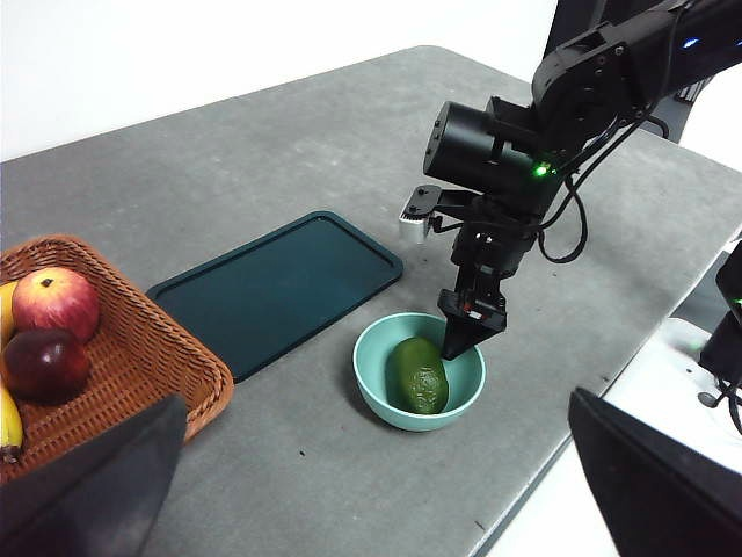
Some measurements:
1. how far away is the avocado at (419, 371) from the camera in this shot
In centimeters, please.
It's 48.7 cm away.
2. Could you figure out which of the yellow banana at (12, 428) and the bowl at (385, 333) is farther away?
Farther: the bowl
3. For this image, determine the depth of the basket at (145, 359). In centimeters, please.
49.4 cm.
